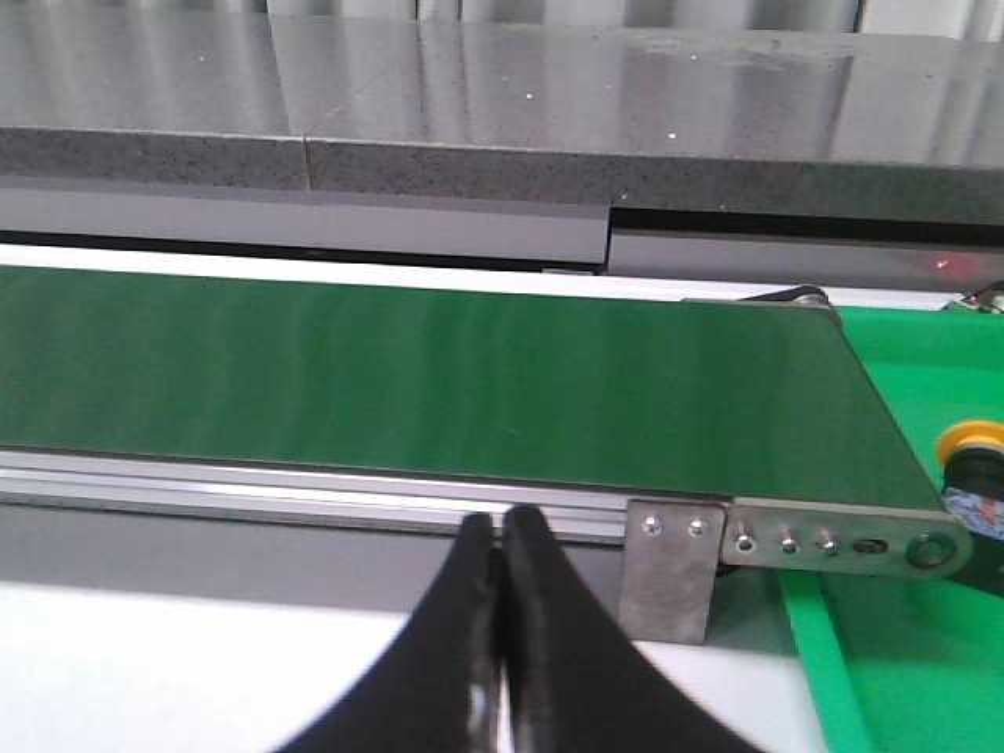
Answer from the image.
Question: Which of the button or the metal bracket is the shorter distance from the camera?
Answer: the metal bracket

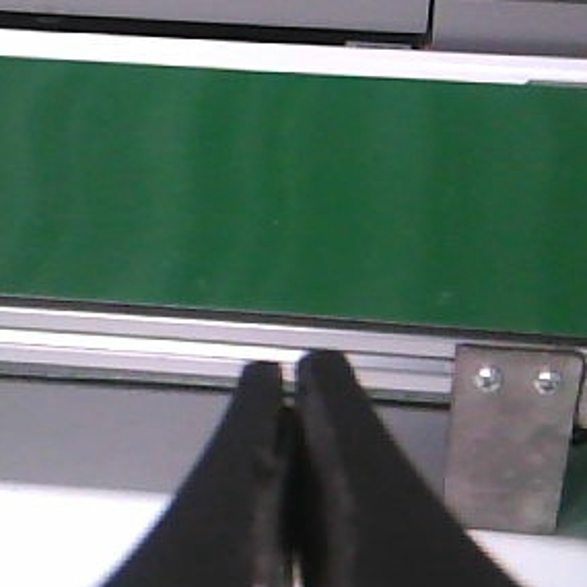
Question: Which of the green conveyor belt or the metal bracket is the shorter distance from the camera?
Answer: the metal bracket

